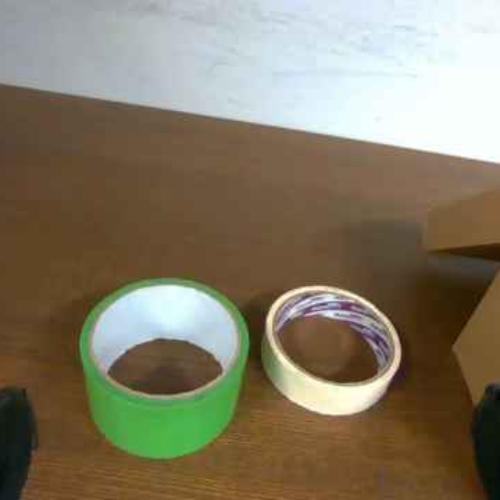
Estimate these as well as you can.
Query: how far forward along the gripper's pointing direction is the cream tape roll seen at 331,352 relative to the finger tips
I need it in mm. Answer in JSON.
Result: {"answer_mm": 181}
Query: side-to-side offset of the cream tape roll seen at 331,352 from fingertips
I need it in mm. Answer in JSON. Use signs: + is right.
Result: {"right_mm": 48}
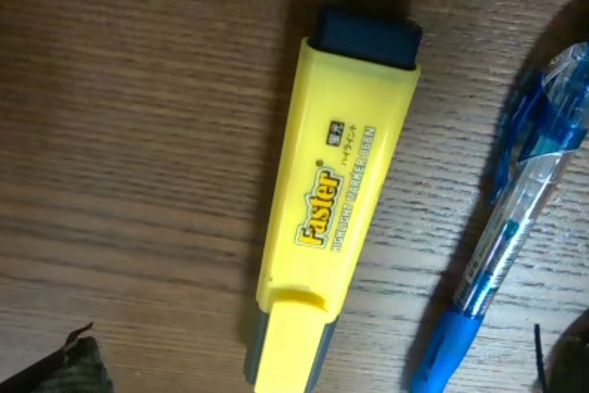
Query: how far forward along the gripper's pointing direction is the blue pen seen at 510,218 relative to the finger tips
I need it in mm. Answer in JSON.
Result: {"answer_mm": 38}
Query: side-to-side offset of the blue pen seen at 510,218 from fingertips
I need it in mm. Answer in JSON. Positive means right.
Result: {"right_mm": 47}
